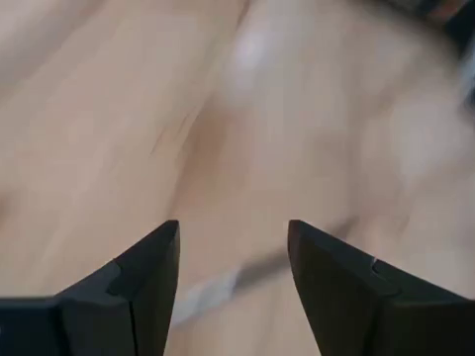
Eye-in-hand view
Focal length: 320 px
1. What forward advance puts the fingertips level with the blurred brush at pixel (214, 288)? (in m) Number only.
0.047
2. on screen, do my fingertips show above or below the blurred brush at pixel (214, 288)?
above
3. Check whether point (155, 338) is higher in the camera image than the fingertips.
no
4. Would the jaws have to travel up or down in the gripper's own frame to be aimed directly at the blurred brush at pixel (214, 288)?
down
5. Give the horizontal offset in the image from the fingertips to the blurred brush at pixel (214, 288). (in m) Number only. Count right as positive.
-0.006
